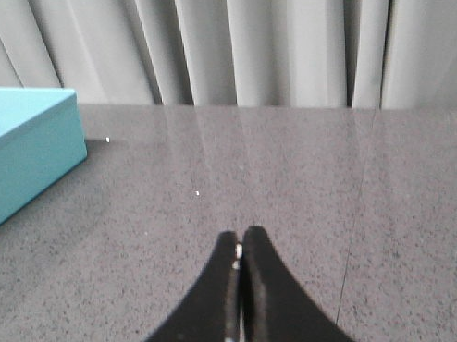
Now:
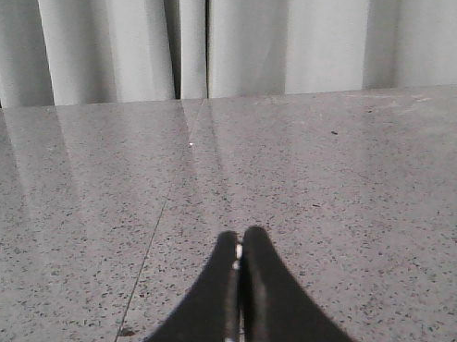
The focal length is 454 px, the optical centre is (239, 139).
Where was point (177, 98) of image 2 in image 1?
[349, 106]
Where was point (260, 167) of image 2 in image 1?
[437, 223]
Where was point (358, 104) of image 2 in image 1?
out of view
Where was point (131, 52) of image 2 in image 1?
[309, 60]
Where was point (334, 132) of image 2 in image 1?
out of view
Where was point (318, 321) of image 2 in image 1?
on the gripper
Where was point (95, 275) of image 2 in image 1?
hidden
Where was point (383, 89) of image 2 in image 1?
out of view
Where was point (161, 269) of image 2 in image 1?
out of view
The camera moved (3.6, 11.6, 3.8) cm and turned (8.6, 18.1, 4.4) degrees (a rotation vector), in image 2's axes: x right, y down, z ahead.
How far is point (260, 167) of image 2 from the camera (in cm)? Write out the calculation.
In image 1: (437, 223)
Lens distortion: small
With the camera's turn undone = (437, 223) rotated by (-8.6, -18.1, -4.4) degrees = (294, 277)
Disparity in y = 277 − 167 = 110 px
Pixels from centre = 277 − 139 = 138 px
Depth = (focal length × move down − pixels from centre × move ahead) ÷ disparity = (454 × 11.6 − 138 × 3.8) ÷ 110 = (5266.4 − 524.4) ÷ 110 = 4742 ÷ 110 = 43.1 cm
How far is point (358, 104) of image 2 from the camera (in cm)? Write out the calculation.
In image 1: out of view, so can't triangulate
Depth ≈ 61.7 cm
